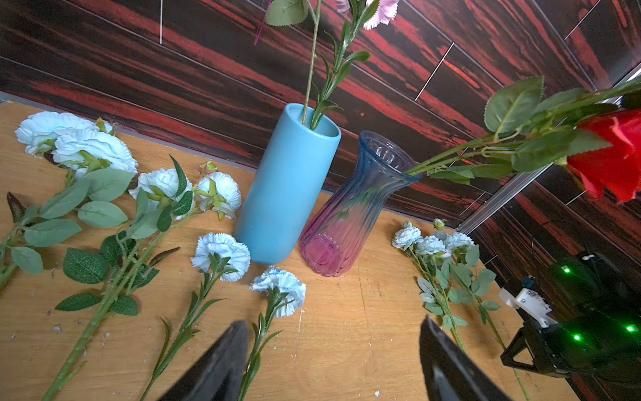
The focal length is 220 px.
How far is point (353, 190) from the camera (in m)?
0.312
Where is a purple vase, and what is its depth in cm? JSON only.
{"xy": [337, 231], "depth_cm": 33.9}
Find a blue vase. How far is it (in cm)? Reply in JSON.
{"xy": [301, 149], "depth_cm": 24.4}
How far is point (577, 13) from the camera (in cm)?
42.4
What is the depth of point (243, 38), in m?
0.355
